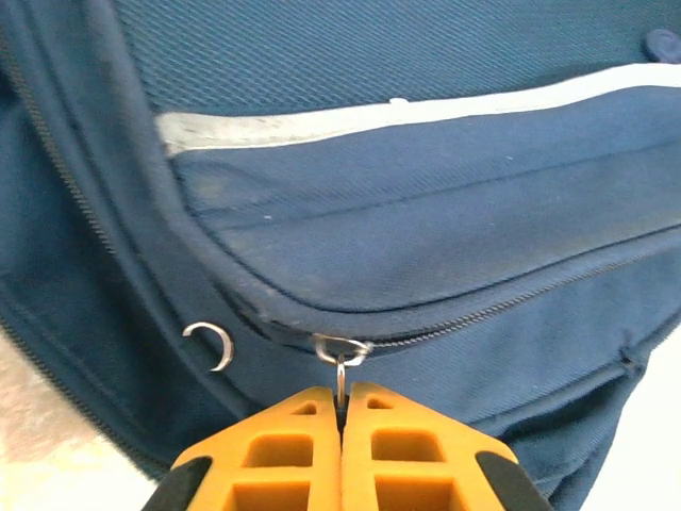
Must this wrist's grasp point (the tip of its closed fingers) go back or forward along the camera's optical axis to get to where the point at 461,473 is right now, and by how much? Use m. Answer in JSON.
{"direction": "back", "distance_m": 0.035}

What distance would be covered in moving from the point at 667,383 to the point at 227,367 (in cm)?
30.4

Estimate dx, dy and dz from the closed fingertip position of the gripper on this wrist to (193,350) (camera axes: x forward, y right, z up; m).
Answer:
(0.030, -0.044, 0.005)

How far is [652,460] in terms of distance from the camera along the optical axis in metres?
0.257

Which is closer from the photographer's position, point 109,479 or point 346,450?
point 346,450

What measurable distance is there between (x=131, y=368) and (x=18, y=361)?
45 millimetres

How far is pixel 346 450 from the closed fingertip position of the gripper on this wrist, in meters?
0.029

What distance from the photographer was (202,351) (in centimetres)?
12.5

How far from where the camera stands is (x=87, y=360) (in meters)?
0.130

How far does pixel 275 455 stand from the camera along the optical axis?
0.074 metres

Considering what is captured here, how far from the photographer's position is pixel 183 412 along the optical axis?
0.135 metres

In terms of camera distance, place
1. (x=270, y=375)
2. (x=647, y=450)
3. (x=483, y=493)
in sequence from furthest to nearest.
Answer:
(x=647, y=450) > (x=270, y=375) > (x=483, y=493)

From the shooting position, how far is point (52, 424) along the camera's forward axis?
0.472ft

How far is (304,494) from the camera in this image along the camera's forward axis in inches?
2.28

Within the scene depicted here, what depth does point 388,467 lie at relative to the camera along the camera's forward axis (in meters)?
0.060

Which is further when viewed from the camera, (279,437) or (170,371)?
(170,371)

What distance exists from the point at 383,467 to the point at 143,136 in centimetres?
8.9

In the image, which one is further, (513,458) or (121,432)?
(121,432)

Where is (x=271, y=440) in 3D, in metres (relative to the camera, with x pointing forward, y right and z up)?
(0.072, -0.011, -0.033)

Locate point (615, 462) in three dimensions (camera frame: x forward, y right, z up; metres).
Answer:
(0.244, 0.166, -0.125)

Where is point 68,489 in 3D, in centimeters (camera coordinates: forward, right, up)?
(14.2, -9.2, -8.2)

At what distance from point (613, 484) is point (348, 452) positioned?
0.259 m

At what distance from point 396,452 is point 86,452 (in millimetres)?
128

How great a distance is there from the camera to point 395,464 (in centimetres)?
6.1

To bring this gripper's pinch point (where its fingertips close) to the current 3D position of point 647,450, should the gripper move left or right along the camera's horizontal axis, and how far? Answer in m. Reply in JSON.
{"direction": "right", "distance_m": 0.194}

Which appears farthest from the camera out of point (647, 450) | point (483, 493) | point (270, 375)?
point (647, 450)

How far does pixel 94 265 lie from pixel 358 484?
114 mm
